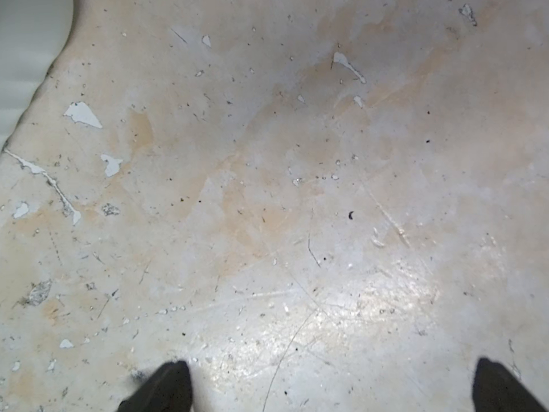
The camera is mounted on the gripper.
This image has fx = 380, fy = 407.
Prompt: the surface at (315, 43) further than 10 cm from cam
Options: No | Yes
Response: Yes

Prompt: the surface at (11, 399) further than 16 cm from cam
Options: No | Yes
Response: Yes

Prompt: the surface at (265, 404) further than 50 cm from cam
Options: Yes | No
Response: No

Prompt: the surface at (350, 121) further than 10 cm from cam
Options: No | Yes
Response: Yes

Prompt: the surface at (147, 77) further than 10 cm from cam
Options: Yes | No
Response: Yes

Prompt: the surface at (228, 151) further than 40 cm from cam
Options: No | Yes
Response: No

